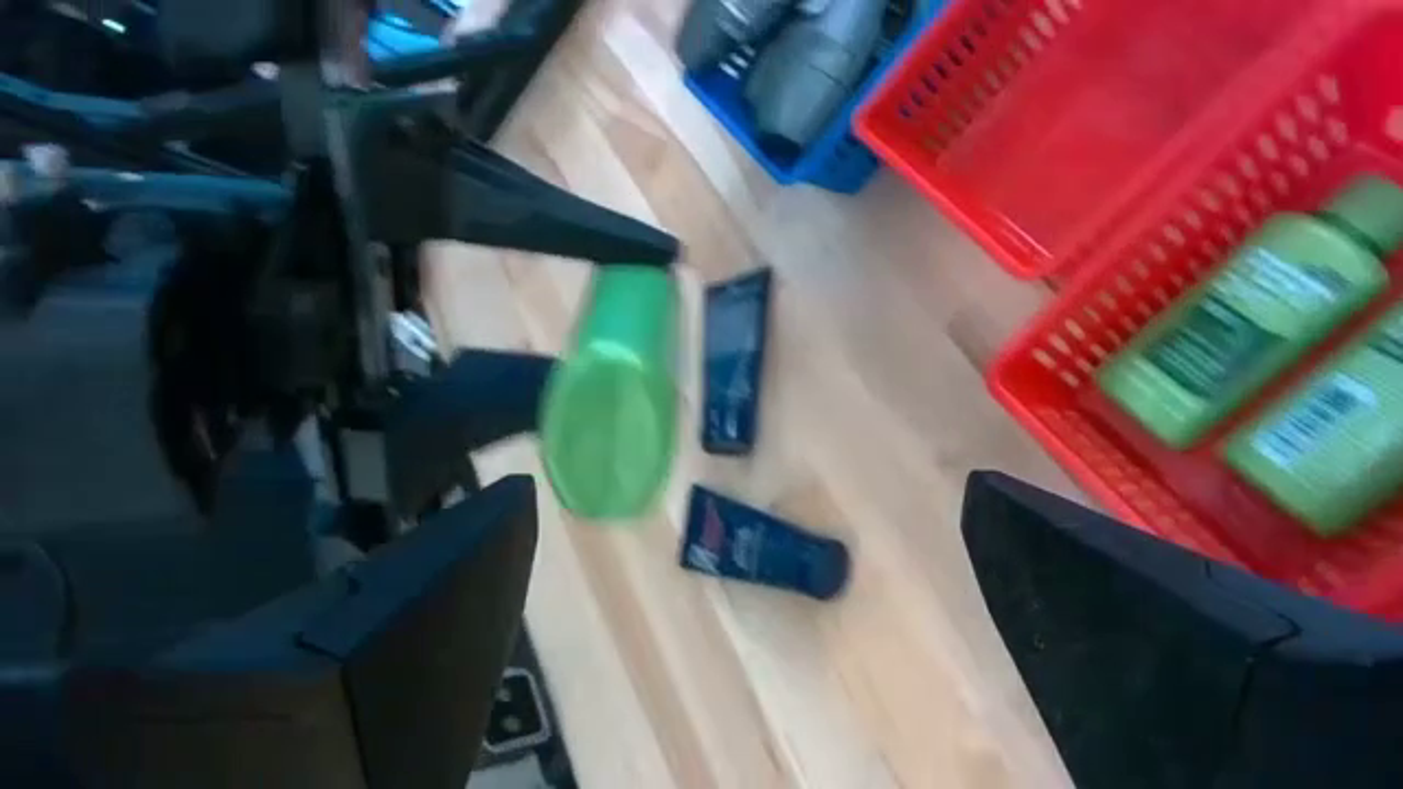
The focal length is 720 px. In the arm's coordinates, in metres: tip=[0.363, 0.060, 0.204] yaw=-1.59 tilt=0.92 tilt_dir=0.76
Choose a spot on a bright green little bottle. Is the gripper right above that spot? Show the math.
Bright green little bottle: pixel (1318, 452)
Going straight down, the gripper lands at: (1121, 549)
Gap right in the image ≈ 0.062 m
Gap up in the image ≈ 0.025 m
Image right, in the arm's axes = (cos(yaw), sin(yaw)) = (cos(-1.59), sin(-1.59)) = (-0.019, -1.000)
Image up, in the arm's axes = (-sin(yaw), cos(yaw)) = (1.000, -0.019)
Move = gap right * image right + gap up * image up = 0.062 * (-0.019, -1.000) + 0.025 * (1.000, -0.019) = (0.024, -0.062) m
New position = tip + move = (0.363, 0.060) + (0.024, -0.062) = (0.387, -0.002) m
Length of the move = sqrt(0.024^2 + (-0.062)^2) = 0.066 m
Lined up (within 0.02 m)? 0.066 >= 0.02, so no
